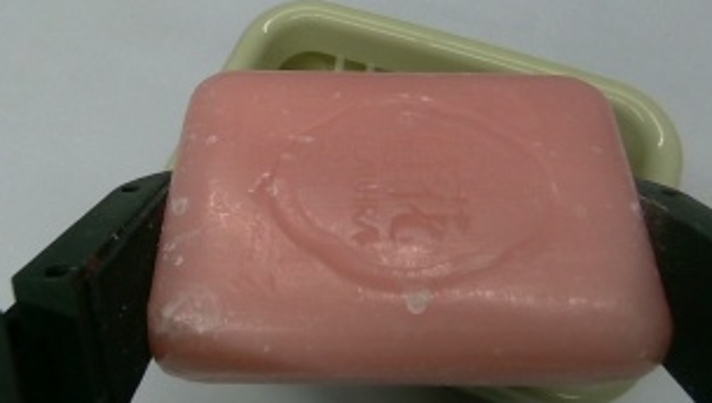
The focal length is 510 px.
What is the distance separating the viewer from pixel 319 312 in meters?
0.068

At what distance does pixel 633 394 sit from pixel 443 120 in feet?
0.340

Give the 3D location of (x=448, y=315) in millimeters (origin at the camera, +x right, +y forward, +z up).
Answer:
(12, 67, -15)

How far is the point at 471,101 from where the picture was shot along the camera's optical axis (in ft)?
0.272

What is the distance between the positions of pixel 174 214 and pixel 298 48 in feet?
0.303

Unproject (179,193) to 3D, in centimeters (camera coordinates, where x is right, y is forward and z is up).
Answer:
(-2.7, 7.6, 0.1)

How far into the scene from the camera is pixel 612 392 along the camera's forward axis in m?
0.096

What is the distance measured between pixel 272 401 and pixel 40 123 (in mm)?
124

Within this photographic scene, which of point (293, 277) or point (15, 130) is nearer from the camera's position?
point (293, 277)

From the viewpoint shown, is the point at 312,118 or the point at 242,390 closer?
the point at 312,118

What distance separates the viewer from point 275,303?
0.223 ft

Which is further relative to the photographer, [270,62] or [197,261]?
[270,62]

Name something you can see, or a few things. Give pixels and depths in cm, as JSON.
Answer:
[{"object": "pale green soap dish", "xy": [649, 130], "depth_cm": 13.1}]

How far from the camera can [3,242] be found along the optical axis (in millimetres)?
158

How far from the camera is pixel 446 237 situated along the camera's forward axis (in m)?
0.072

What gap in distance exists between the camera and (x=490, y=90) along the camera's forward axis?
8.4 centimetres

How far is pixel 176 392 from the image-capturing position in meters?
0.141

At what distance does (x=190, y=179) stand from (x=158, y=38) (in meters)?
0.132
